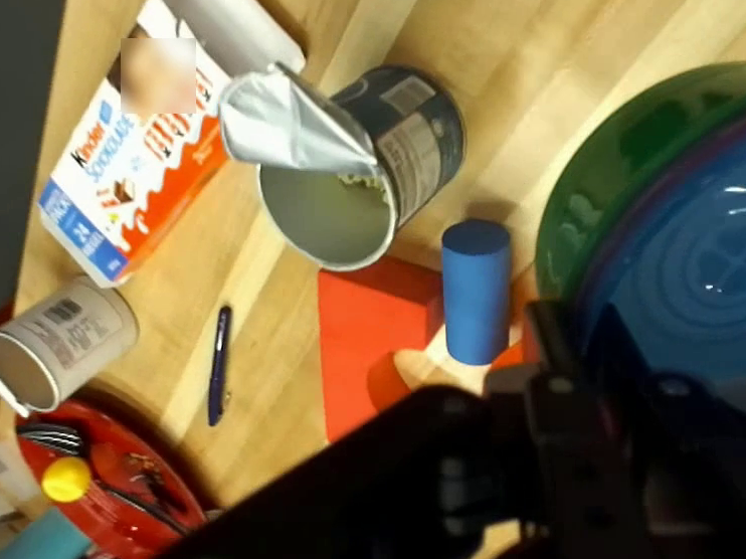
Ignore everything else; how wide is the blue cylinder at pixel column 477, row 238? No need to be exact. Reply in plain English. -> The physical width of the blue cylinder at pixel column 477, row 238 comes out to 4 centimeters.
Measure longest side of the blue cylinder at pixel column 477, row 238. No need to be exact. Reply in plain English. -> Along its longest axis, the blue cylinder at pixel column 477, row 238 measures 8 centimeters.
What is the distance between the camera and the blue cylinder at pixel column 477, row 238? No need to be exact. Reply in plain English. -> The blue cylinder at pixel column 477, row 238 is at a depth of 41 centimeters.
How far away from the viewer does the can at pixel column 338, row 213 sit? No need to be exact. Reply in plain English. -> The can at pixel column 338, row 213 has a depth from the camera of 38 centimeters.
